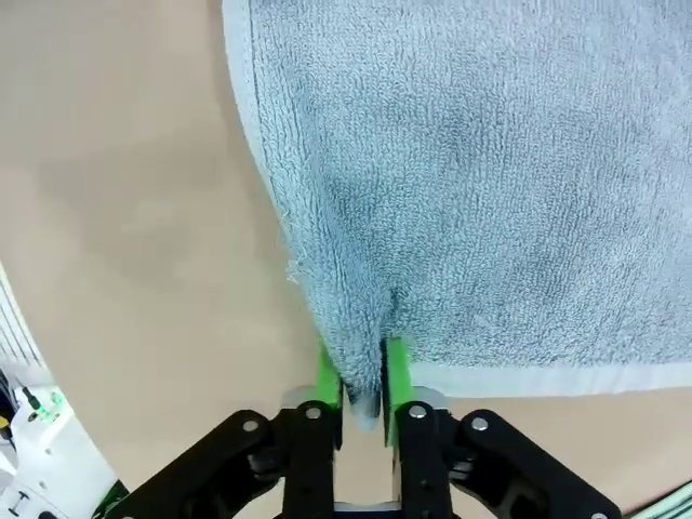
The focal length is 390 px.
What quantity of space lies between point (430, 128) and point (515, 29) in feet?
0.135

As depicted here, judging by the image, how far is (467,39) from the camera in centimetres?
9.6

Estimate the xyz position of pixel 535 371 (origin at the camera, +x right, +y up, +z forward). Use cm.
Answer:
(7.6, -4.2, 14.1)

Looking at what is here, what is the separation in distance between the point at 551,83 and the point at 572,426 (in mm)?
166

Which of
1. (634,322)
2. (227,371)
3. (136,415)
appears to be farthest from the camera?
(136,415)

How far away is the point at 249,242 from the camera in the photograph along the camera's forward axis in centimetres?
14.0

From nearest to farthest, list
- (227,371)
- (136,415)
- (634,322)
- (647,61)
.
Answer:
(647,61), (634,322), (227,371), (136,415)

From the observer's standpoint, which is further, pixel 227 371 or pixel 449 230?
pixel 227 371

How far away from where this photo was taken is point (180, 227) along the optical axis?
5.51 inches

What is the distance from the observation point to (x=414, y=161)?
116mm

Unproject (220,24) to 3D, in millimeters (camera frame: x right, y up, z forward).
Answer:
(-41, 79, 105)

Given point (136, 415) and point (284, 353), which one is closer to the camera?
point (284, 353)

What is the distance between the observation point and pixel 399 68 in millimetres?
104

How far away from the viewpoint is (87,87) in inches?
4.59

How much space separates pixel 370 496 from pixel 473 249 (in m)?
0.168

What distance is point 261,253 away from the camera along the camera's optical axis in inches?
5.57

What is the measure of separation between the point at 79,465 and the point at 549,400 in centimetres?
50.0

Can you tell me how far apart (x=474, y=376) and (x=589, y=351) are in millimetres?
49

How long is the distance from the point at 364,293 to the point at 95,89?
128 mm

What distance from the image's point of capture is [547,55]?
0.095 m

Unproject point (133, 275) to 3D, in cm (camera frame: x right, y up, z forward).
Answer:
(-9.2, -0.3, 15.3)

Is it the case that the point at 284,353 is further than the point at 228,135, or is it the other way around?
the point at 284,353

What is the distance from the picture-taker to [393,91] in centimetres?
10.8
